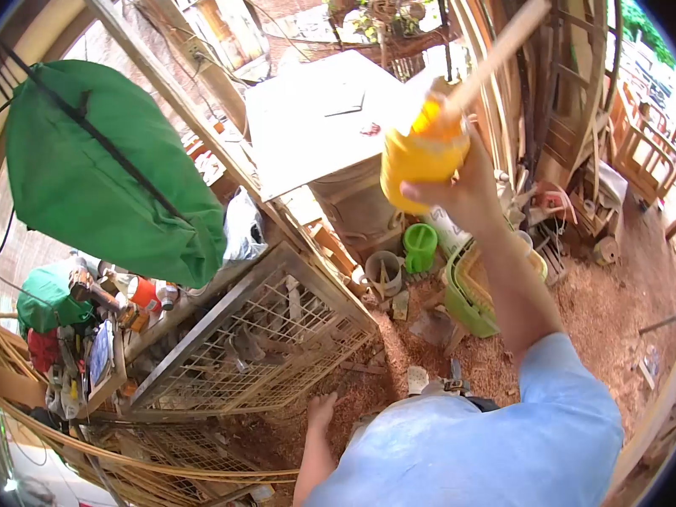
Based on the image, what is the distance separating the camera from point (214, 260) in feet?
1.003

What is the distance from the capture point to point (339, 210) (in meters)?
0.747

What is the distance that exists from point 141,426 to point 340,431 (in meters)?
1.155

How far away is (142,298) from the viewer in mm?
498

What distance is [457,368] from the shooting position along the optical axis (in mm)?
1226

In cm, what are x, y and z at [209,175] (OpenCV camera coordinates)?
(-39.7, -24.3, 71.1)

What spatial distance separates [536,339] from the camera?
30.4 centimetres

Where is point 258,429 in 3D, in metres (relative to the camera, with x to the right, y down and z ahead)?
(-0.484, 1.100, 1.295)

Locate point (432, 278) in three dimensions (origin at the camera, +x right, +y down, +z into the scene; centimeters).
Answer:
(56.4, 14.5, 147.3)

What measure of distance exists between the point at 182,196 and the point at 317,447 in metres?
0.586

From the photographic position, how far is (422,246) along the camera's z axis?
0.961m

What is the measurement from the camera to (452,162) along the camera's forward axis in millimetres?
228

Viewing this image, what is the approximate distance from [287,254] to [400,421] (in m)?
0.392

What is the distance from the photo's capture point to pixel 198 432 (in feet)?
3.986

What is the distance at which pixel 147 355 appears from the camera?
909 millimetres

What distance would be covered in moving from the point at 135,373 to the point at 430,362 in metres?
1.597

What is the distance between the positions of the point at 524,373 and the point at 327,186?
613 mm

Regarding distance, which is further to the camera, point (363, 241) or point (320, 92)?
point (363, 241)

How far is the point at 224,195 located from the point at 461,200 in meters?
0.581
